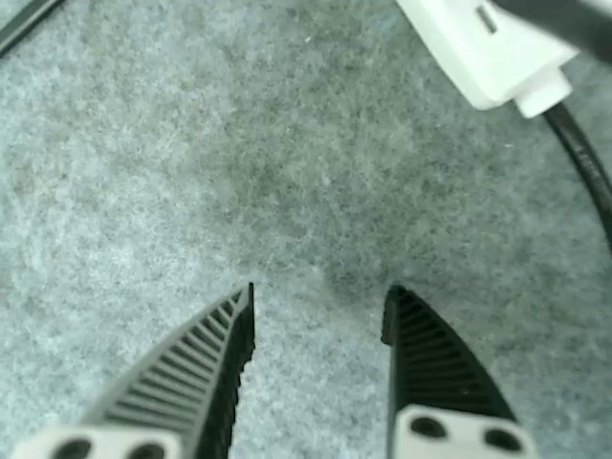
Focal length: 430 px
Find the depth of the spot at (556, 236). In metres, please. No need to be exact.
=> 0.11 m
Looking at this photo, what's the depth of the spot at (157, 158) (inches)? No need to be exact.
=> 4 in
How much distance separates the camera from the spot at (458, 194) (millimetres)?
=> 106 mm
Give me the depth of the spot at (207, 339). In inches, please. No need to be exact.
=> 4 in
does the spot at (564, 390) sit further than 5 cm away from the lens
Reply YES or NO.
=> YES
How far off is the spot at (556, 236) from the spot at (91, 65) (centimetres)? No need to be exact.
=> 12 cm
